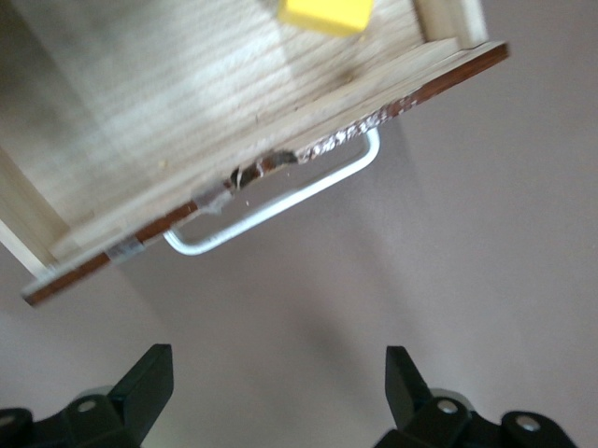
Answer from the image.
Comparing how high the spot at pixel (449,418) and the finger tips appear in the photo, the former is lower.
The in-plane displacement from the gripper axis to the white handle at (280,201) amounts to 5 millimetres to the left and 73 millimetres up.
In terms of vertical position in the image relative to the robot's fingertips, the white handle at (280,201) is further up.
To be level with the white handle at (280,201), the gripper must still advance 102 millimetres.
